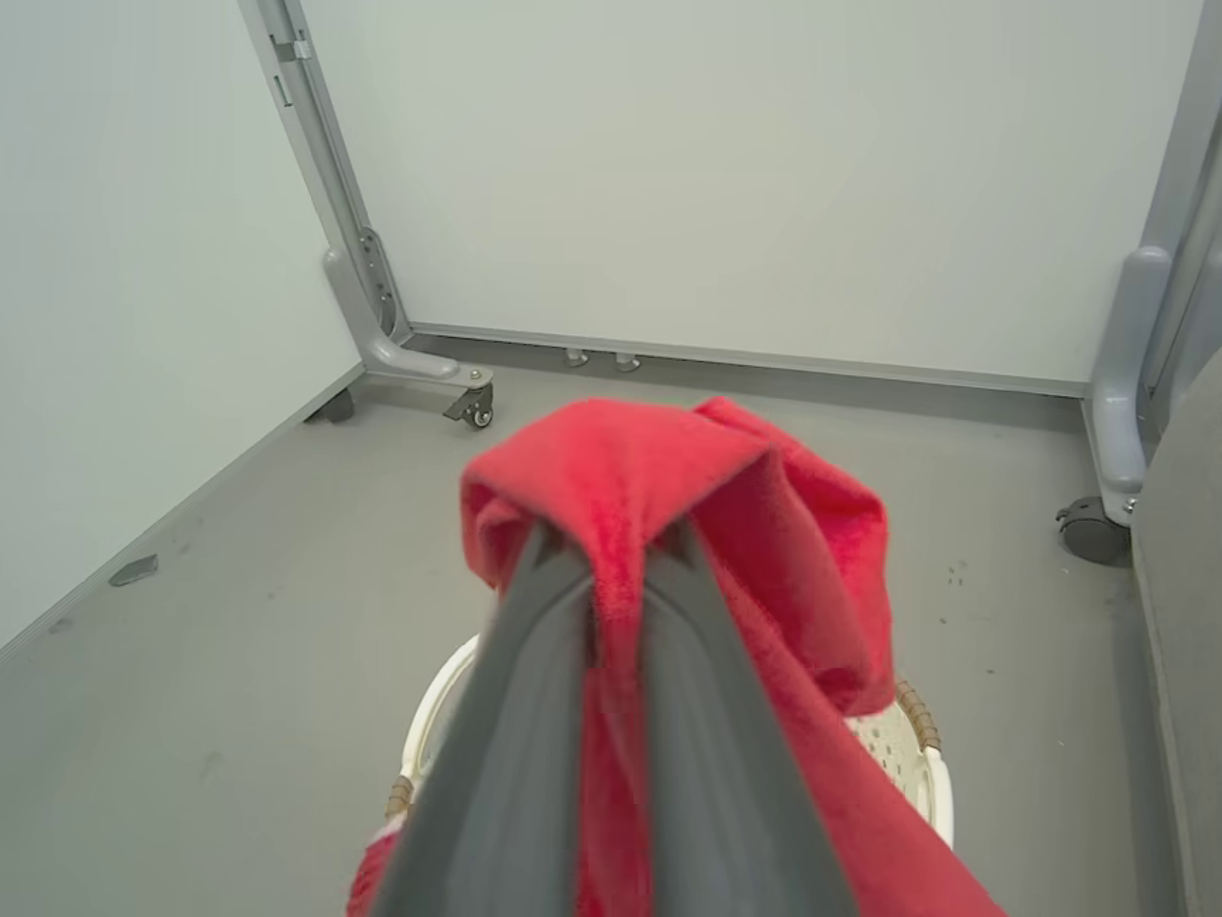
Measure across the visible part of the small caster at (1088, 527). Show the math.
Physical size ≈ 6.5 cm
Edge pixels: (1070, 506), (1119, 563)
Size in pixels = √((1119 − 1070)² + (563 − 506)²) = 75 px
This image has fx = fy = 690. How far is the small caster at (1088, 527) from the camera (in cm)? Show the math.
Distance = focal length × physical size / size in pixels = 690 × 6.5 / 75 = 59.8 cm
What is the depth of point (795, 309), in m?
0.84
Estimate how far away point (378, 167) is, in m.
0.98
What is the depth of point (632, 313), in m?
0.94
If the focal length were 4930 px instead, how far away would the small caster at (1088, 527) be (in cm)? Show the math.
Distance = focal length × physical size / size in pixels = 4930 × 6.5 / 75 = 427.3 cm
